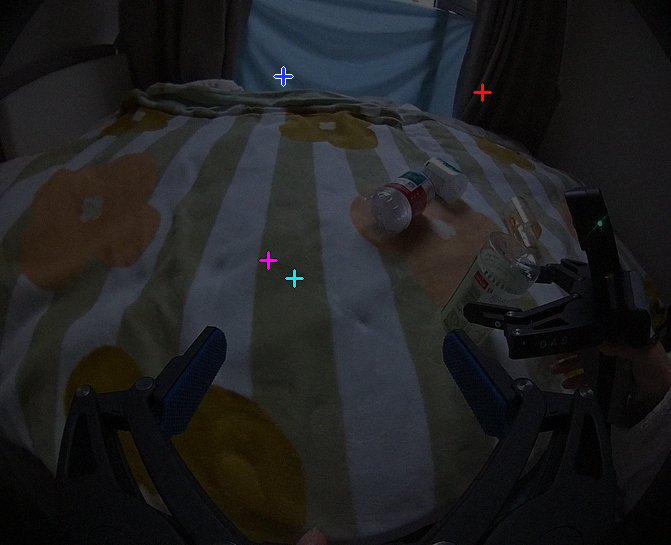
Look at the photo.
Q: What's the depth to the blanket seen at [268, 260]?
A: About 11.0 inches
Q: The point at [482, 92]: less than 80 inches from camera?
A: Yes
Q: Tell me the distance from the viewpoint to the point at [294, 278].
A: About 10.5 inches
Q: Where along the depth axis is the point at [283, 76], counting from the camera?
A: About 36.7 inches
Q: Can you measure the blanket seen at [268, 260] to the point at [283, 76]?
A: About 41.7 inches
